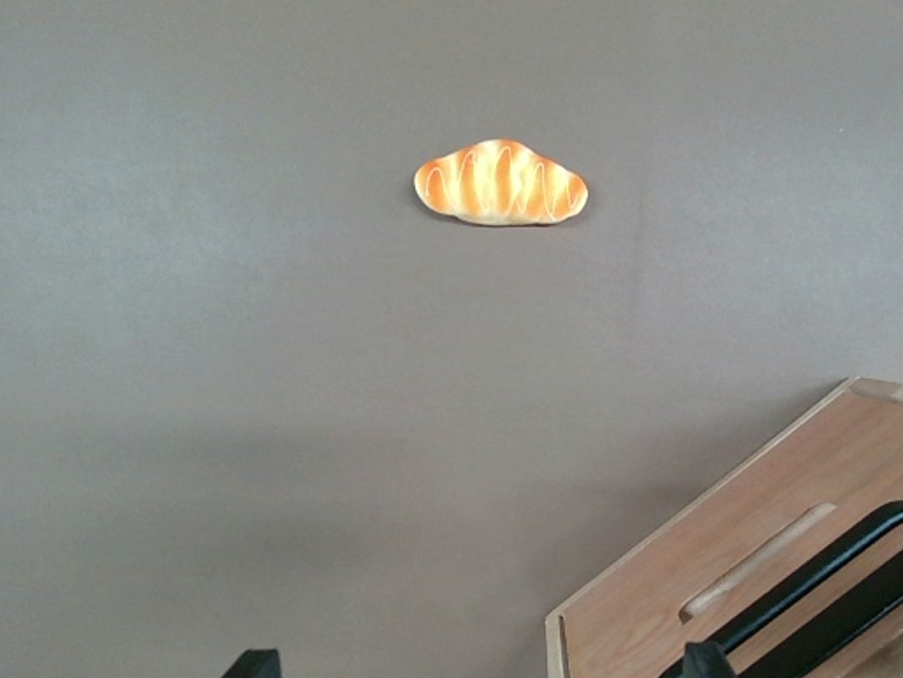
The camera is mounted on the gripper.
Please say distance from gripper finger tip until the top drawer seen at (x=789, y=582). I need it in inches. Just the number. 8.5
